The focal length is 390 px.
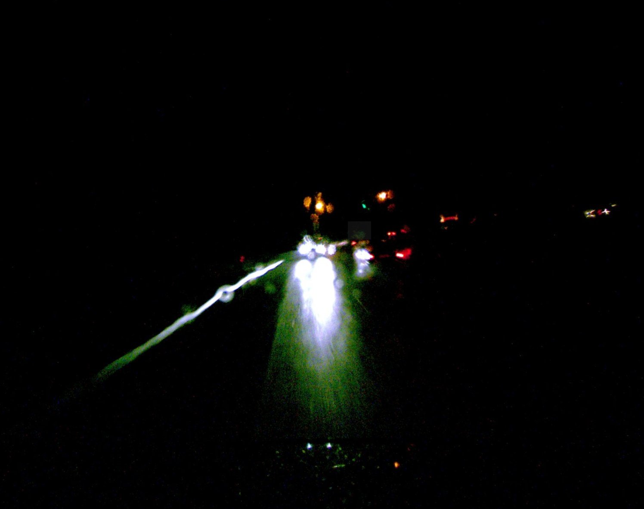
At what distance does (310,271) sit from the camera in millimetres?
18796

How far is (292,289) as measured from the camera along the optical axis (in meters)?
12.7

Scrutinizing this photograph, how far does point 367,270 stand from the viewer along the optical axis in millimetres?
17587

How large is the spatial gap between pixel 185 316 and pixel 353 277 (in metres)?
8.71

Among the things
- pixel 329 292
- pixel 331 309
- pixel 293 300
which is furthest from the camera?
pixel 329 292

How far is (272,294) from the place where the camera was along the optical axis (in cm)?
1200

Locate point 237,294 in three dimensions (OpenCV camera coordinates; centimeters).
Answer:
(-270, 127, 1240)

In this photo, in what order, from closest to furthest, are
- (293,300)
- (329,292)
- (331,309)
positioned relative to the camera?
(331,309) < (293,300) < (329,292)

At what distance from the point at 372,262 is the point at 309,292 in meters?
5.55

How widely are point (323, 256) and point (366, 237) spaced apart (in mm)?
14486

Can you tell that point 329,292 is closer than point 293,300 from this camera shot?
No

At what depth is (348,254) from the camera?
34290 millimetres

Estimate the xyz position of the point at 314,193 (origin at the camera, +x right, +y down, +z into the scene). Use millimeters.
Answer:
(-1627, -12253, 79337)

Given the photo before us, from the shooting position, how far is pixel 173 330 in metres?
6.97

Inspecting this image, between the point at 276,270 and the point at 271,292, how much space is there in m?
8.36

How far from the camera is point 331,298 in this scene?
10.5 m

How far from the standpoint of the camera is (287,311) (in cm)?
925

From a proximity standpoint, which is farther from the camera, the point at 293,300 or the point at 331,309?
the point at 293,300

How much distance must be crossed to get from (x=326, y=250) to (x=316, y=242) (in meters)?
1.15

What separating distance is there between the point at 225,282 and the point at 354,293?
5458mm

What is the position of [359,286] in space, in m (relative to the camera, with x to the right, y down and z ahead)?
(1.20, 1.03, 12.90)

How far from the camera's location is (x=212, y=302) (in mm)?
10047
